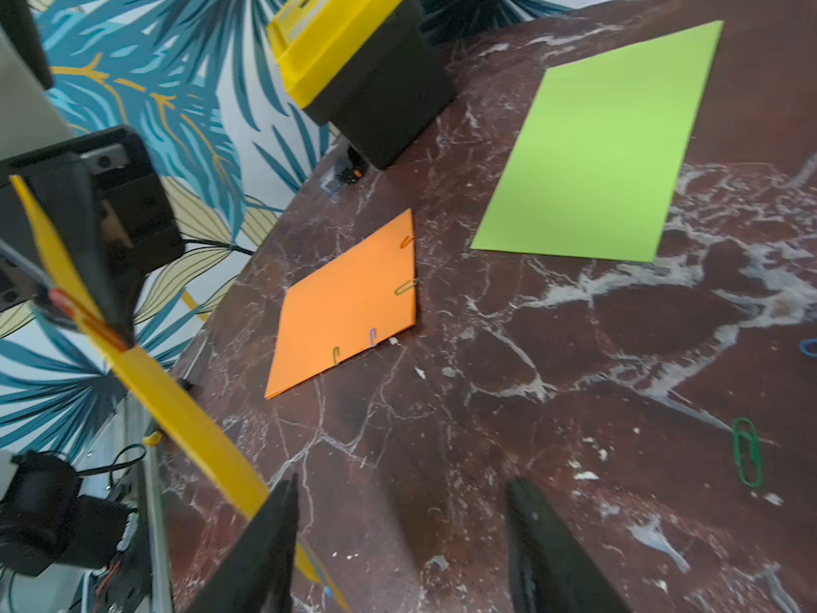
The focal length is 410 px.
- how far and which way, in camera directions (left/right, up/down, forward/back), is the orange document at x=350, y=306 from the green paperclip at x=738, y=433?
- Left by 21.4 centimetres, up by 3.3 centimetres and forward by 25.1 centimetres.
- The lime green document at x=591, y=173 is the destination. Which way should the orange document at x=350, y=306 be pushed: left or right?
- Right.
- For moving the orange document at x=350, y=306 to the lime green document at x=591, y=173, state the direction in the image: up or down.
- Up.
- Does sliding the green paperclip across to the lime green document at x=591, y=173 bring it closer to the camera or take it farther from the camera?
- Farther.
